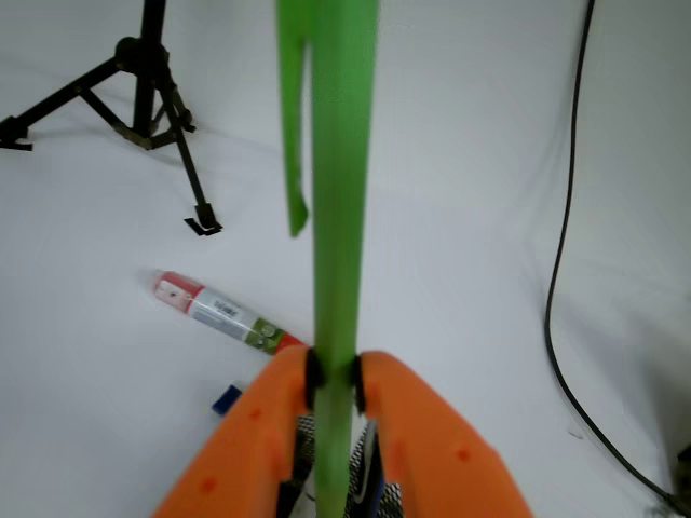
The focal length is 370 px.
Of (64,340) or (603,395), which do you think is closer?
(64,340)

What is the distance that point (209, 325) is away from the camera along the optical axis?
0.253 metres

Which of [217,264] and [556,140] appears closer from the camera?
[217,264]

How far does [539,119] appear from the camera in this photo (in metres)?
0.472

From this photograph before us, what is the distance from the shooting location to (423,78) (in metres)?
0.422

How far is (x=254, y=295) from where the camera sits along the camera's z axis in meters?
0.292

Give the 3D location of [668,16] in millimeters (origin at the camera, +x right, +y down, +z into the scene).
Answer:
(349, -280, 400)

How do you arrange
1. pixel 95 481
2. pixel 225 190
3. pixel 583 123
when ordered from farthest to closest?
pixel 583 123
pixel 225 190
pixel 95 481

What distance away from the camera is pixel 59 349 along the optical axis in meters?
0.208

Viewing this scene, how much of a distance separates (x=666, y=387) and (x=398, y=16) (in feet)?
1.798

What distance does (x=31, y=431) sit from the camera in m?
0.178

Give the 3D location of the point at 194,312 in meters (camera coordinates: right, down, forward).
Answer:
(-0.109, 0.032, 0.247)

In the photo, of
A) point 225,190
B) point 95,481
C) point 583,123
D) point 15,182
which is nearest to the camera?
point 95,481

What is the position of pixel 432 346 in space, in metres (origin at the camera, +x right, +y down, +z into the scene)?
(0.069, 0.076, 0.342)

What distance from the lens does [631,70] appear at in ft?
1.440

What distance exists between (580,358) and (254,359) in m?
0.383

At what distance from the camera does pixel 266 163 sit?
16.82 inches

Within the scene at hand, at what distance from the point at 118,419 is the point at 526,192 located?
54.6 centimetres

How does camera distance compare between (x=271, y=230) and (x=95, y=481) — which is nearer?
(x=95, y=481)

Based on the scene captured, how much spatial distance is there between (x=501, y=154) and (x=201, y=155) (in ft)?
1.239

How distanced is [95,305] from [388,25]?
1.211 ft

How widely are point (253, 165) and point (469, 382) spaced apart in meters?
0.320

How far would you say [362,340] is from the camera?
309 mm
